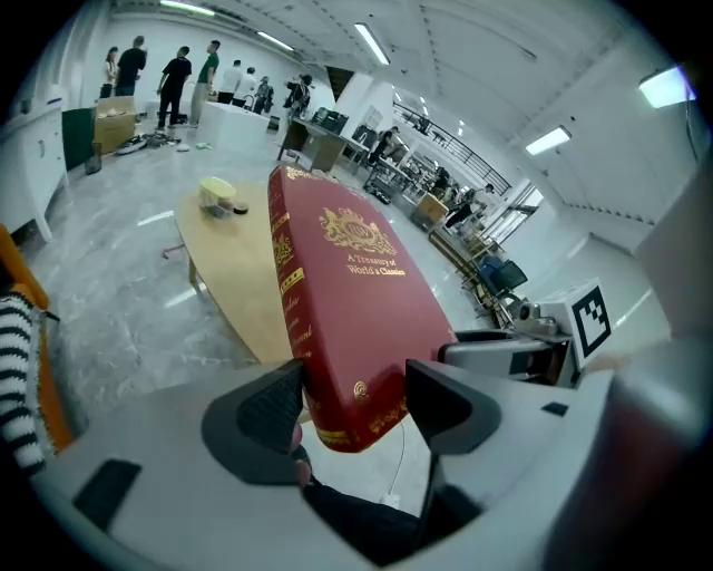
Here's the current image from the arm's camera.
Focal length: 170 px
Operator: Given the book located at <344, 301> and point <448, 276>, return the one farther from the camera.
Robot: point <448, 276>
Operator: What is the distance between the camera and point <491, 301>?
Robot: 254 cm
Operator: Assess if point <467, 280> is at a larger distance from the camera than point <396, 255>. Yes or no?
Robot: yes
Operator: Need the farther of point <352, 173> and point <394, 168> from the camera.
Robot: point <352, 173>
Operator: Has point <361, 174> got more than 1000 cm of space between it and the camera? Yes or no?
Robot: no
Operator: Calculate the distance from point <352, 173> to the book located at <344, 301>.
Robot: 471 cm
